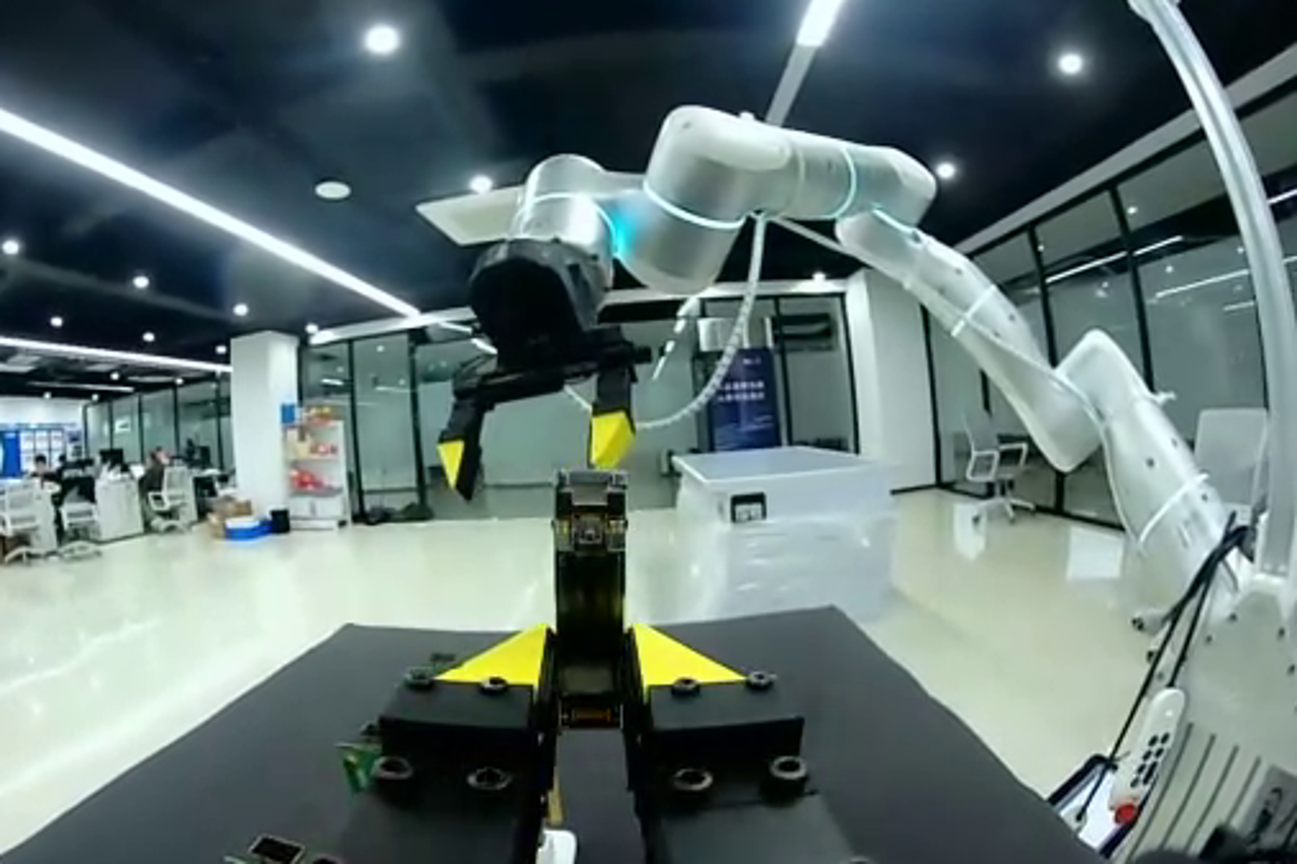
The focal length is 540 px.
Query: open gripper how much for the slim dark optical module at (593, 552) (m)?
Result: Around 0.014 meters.
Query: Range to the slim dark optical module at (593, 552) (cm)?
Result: Around 10.7 centimeters.
